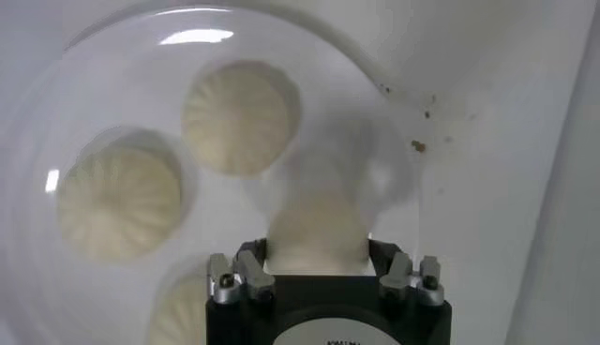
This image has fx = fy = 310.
Question: In three-dimensional space, how far apart are the plate at 56,104 and the surface at 111,237? Round it. Reply in plain English.
Answer: Roughly 10 centimeters in a straight line.

Question: Estimate how far the surface at 206,181 lies from the surface at 180,172 in the physical scene. Round it. Reply in plain English.
Answer: approx 2 centimeters

Question: Can you tell me whether the plate at 56,104 or the surface at 292,298 is closer to the camera? Reply in plain English.
Answer: The nearer one is the surface at 292,298.

Question: Which is at a greater distance from the camera, the surface at 180,172 or the surface at 111,237? Reply in plain English.
Answer: The surface at 180,172 is farther.

Question: How far is the surface at 317,123 from me, looking through this camera? Round it. Reply in plain English.
Answer: It's roughly 26 centimeters from the lens.

